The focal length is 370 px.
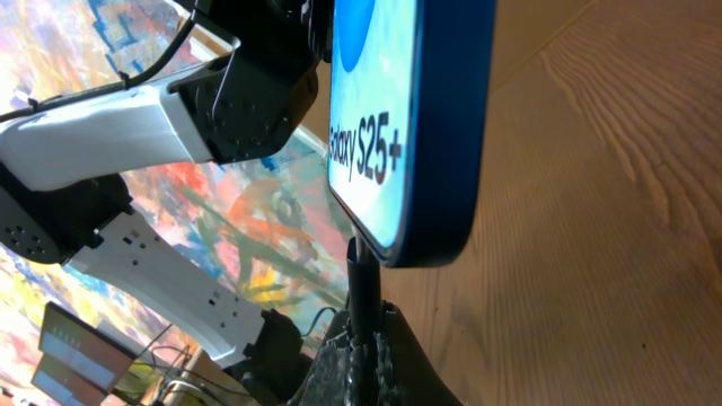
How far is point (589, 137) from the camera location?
16.81 inches

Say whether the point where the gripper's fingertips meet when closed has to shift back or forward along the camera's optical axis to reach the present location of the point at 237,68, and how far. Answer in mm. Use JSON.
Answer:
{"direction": "forward", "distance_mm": 106}

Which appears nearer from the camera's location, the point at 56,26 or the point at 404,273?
the point at 404,273

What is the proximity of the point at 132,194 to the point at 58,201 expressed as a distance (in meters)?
0.96

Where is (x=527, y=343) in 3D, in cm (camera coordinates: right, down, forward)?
(15.1, 12.7, 32.4)

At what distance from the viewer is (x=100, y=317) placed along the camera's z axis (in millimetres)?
1516

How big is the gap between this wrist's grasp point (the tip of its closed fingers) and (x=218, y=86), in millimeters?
176

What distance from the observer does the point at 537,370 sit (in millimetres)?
300

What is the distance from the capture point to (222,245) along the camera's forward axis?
121.6cm

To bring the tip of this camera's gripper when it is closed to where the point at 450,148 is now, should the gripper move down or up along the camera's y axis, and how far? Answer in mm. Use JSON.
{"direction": "up", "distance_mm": 40}

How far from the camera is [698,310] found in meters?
0.24

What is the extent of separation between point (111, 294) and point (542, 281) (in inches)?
63.15

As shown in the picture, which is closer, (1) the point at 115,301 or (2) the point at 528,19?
(2) the point at 528,19

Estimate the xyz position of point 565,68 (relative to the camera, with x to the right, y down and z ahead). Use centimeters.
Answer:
(32.6, -20.8, 56.9)

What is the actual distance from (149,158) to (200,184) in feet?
2.92

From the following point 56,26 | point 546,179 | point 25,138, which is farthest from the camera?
point 56,26

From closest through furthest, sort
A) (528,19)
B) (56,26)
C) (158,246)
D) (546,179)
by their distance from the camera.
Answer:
(158,246), (546,179), (528,19), (56,26)

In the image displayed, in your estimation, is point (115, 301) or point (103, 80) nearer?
point (103, 80)

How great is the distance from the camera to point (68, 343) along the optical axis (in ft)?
4.93

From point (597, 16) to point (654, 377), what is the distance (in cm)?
58.0

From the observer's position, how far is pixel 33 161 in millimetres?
266

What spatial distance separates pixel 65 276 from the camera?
1442 mm

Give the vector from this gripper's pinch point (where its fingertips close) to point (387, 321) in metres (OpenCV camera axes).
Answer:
(0.007, -0.008, -0.012)

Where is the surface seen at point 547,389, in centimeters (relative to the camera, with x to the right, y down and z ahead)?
(14.9, 14.8, 28.4)

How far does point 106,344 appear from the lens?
4.684ft

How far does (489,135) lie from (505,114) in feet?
0.16

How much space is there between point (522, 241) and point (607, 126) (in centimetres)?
16.4
